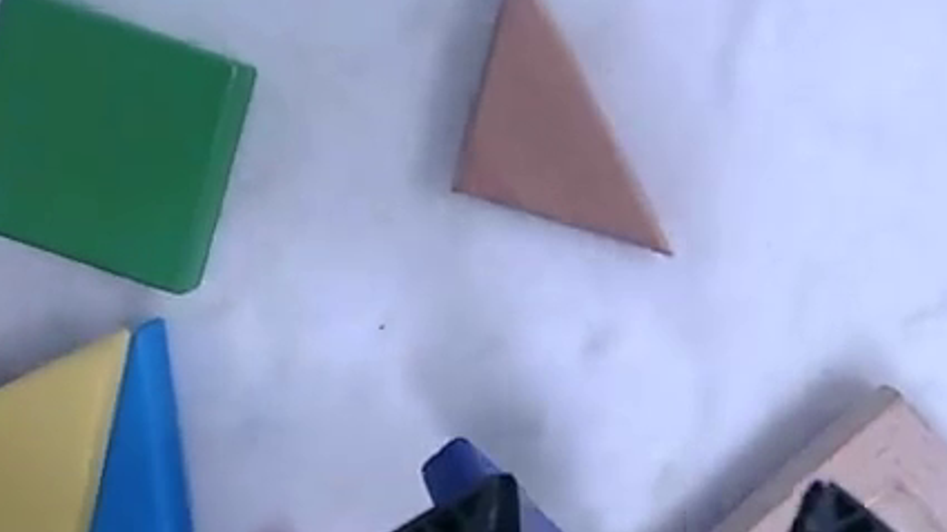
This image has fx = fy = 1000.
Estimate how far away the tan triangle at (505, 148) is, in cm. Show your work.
Actual size ≈ 2.3 cm
Opposite edges: (453, 175), (596, 102)
Size in pixels = sqrt((596 - 453)^2 + (175 - 102)^2) = 161 px
Depth = focal length * actual size / size in pixels = 1000 * 2.3 / 161 = 14.3 cm
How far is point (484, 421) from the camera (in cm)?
15.9
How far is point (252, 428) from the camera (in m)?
0.158
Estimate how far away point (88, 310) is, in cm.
15.4
